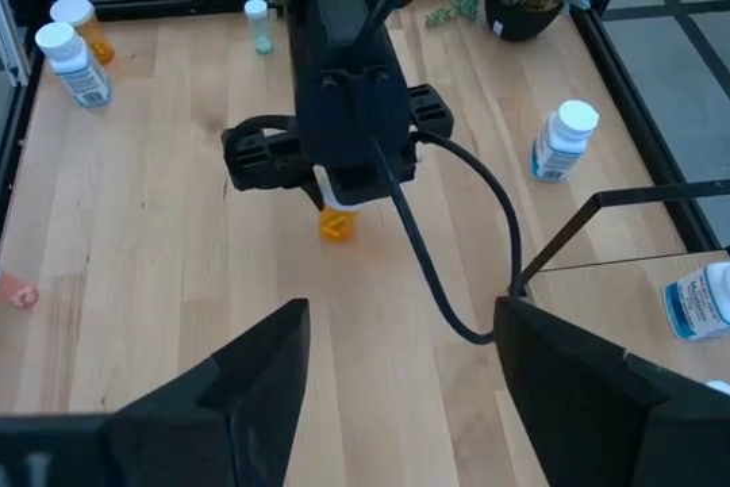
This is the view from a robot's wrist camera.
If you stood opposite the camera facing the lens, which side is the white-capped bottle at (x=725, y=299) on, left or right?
left

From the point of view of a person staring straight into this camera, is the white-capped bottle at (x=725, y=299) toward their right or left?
left

